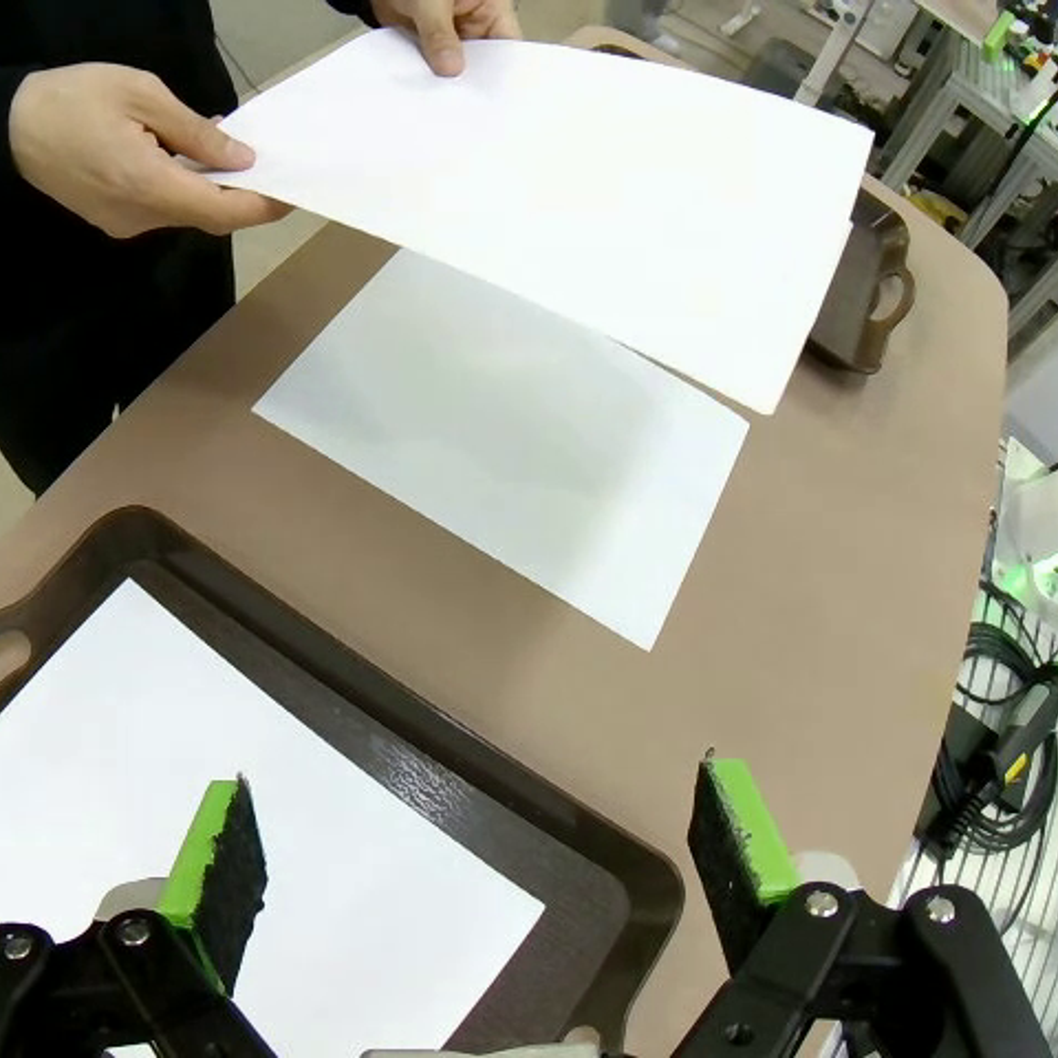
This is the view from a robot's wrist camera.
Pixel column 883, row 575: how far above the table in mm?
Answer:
It's 0 millimeters up.
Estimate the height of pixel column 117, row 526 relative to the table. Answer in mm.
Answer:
Its height is 26 millimeters.
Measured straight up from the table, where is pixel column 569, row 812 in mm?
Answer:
It's 23 millimeters up.
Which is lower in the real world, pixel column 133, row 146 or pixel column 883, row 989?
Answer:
Pixel column 133, row 146 is lower.
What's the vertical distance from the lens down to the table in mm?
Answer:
It's 435 millimeters up.
